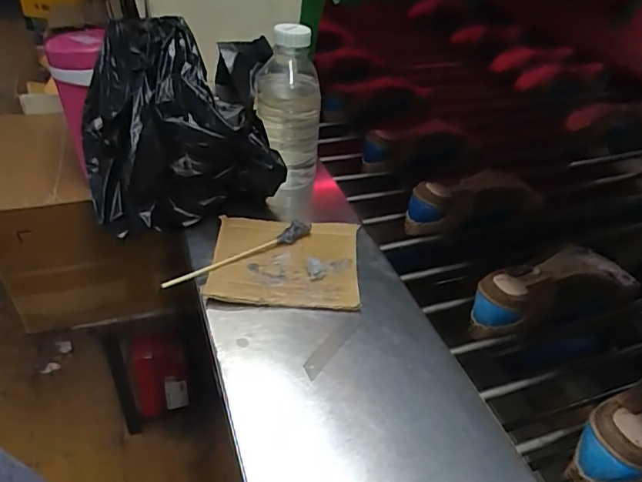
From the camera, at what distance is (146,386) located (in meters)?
1.182

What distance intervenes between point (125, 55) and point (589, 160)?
34.67 inches

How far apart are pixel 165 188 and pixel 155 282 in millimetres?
402

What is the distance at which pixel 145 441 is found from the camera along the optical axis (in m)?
1.302

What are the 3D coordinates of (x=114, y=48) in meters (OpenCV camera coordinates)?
(-0.244, -0.226, 0.594)

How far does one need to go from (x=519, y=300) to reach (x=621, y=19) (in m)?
0.938

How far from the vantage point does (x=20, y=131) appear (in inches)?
38.82

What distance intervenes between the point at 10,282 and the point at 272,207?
50.8 centimetres

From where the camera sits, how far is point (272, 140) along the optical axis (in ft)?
2.420

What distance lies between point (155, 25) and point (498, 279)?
1.679ft

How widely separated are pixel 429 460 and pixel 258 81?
518 mm

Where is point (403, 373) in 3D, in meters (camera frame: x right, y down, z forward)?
(0.083, 0.133, 0.505)

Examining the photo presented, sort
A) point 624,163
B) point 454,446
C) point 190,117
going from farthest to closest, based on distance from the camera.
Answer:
point 624,163 > point 190,117 > point 454,446

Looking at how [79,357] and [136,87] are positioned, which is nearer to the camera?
[136,87]

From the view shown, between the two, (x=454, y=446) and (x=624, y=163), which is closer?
(x=454, y=446)

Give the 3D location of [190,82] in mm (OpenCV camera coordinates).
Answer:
(-153, -185, 590)

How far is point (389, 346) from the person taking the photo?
53.3 centimetres

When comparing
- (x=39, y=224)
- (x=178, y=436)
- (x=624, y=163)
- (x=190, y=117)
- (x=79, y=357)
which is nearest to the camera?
(x=190, y=117)

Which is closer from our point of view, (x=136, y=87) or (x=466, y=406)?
(x=466, y=406)

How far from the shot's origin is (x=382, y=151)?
88.5 centimetres

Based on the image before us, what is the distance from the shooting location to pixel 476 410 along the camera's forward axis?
48.1 cm

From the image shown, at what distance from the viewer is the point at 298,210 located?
2.787 ft

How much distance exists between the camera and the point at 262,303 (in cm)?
56.4
